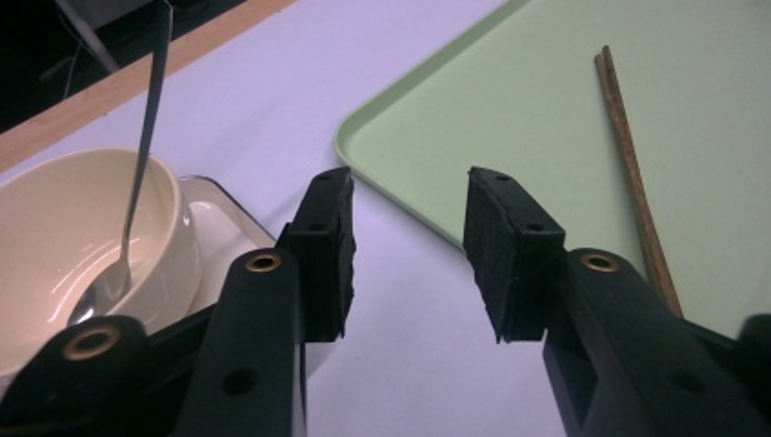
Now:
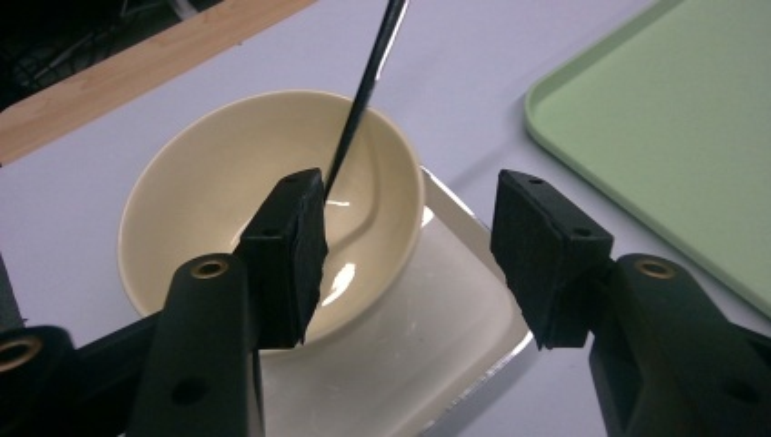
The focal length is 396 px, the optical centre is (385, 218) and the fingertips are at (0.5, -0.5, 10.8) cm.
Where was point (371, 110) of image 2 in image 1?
[152, 157]
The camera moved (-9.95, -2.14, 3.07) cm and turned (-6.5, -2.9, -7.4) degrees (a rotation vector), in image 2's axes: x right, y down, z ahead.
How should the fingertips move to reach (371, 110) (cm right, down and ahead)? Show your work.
Match in image 1: (152, 157)
Lens distortion: small
With the camera's turn undone = (152, 157) rotated by (6.5, 2.9, 7.4) degrees = (185, 84)
Shift in x = 185 − 371 = -186 px
Pixels from centre = 185 − 385 = -200 px
Depth = (focal length × move right − pixels from centre × move ahead) / shift = (396 × (-9.95) − (-200) × 3.07) / (-186) = (-3940.2 − (-614)) / (-186) = -3326.2 / (-186) = 17.9 cm
Right of the camera = (x − centre x) × depth / focal length = (371 − 385) × 17.9 / 396 = -0.6 cm
Down from the camera = (y − centre y) × depth / focal length = (110 − 218) × 17.9 / 396 = -4.9 cm
From the fingertips = (right, down, depth) − fingertips = (-0.6, -4.9, 17.9) − (0.5, -0.5, 10.8) = (-1.1, -4.4, 7.1) cm
Would the fingertips close on that exact spot? no
